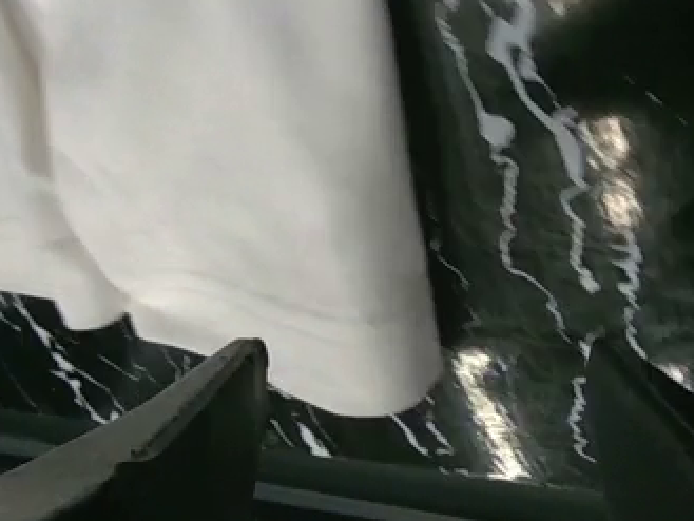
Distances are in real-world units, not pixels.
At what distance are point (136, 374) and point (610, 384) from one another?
206mm

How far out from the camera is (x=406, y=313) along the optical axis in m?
0.191

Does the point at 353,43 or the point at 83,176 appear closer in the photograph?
the point at 353,43

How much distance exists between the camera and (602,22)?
140 millimetres

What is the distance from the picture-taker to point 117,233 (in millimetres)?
229

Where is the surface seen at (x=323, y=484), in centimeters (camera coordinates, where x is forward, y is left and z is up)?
(27.7, 0.7, -7.4)

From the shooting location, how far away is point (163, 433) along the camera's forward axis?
103mm

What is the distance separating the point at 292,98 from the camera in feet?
0.587

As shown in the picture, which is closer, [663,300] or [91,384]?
[663,300]

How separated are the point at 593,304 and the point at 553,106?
0.046 meters

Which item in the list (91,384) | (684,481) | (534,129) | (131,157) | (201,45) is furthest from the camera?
(91,384)

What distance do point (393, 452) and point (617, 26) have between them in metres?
0.146

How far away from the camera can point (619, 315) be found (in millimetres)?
172

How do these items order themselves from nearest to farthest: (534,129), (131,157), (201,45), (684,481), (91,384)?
(684,481), (534,129), (201,45), (131,157), (91,384)

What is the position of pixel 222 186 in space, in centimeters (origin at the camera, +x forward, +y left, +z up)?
(20.0, 2.9, 1.8)

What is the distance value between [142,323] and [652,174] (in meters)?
0.154

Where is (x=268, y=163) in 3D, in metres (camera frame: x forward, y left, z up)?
(0.191, 0.017, 0.022)

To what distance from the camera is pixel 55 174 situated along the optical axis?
0.234 metres

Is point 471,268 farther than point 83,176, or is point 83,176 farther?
point 83,176

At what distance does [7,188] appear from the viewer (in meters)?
0.259

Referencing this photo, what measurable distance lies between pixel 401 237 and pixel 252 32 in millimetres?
54

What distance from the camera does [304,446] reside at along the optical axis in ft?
0.874

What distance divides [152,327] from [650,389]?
16.3cm
